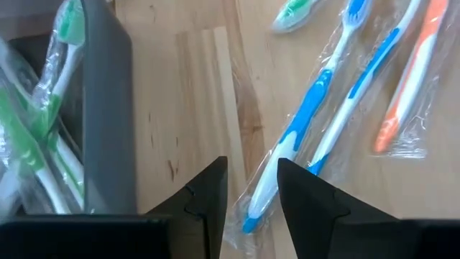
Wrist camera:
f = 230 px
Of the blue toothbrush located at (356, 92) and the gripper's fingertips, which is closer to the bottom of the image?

the gripper's fingertips

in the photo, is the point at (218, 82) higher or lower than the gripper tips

higher

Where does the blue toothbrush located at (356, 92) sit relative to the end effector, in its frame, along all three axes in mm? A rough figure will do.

73 mm to the right; 27 mm up; 57 mm forward

